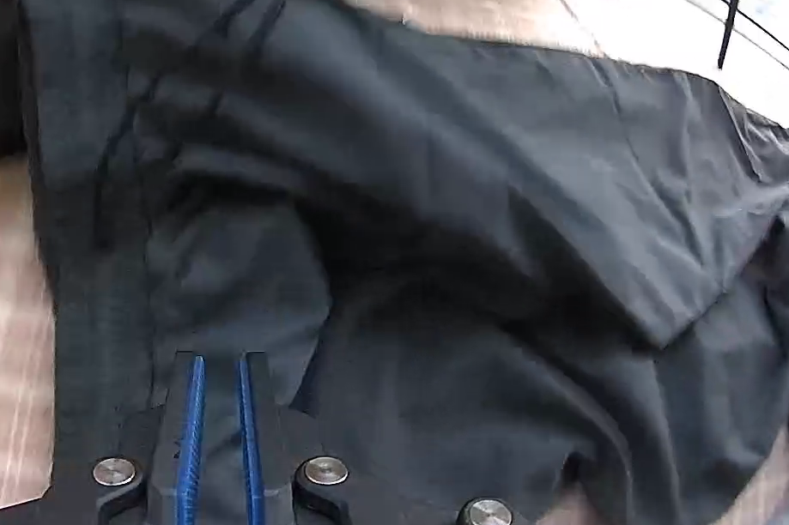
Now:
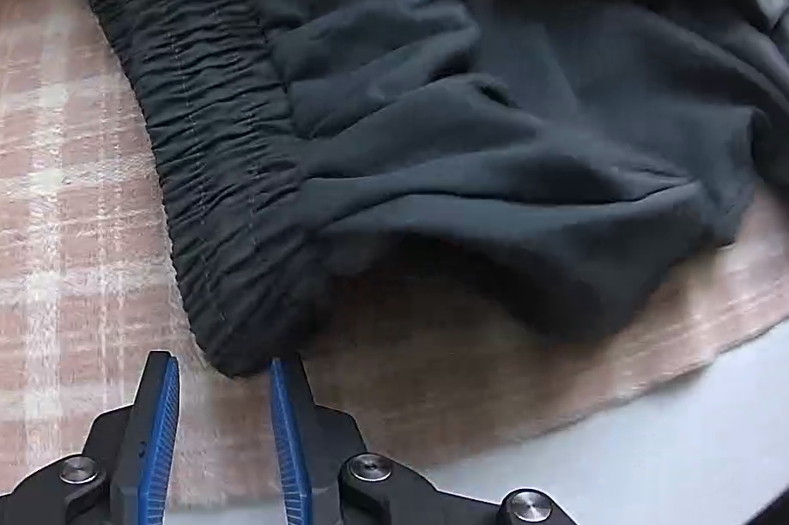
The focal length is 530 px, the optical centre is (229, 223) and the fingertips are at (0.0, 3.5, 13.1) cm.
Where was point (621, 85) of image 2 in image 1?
[453, 408]
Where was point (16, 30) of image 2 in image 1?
out of view
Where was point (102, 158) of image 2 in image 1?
[24, 377]
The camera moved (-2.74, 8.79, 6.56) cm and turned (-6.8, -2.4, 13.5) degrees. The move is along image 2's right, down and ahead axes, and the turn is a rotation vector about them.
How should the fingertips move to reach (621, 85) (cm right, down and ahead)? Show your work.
Same point in image 1: (453, 408)
Lens distortion: too large to triangulate
Depth by eye ≈ 15.1 cm
Right of the camera ≈ 14.5 cm
Down from the camera ≈ -5.1 cm
From the fingertips = (right, down, depth) − fingertips = (14.5, -5.1, 15.1) − (0.0, 3.5, 13.1) = (14.5, -8.6, 2.0) cm
Between the fingers? no
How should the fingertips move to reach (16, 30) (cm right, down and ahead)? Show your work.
Same point in image 1: out of view, so can't triangulate
Depth by eye ≈ 20.6 cm
Right of the camera ≈ -9.2 cm
Down from the camera ≈ -8.4 cm
From the fingertips = (right, down, depth) − fingertips = (-9.2, -8.4, 20.6) − (0.0, 3.5, 13.1) = (-9.2, -11.9, 7.5) cm
Between the fingers? no
